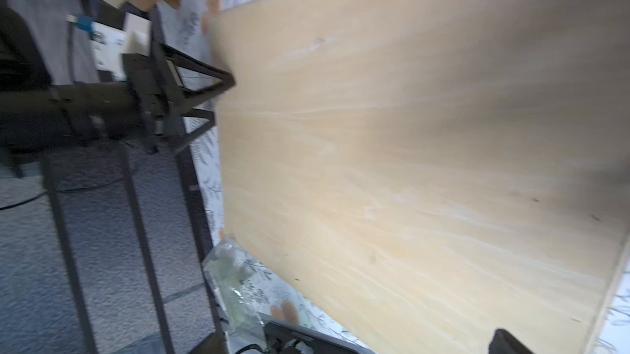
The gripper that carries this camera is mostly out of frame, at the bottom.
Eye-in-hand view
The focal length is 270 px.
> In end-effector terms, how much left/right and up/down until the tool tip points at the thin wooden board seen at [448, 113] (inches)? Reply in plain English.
Just 2.4 in right and 2.1 in up.
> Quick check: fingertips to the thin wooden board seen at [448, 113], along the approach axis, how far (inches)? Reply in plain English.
Roughly 4.7 in ahead of the tips.
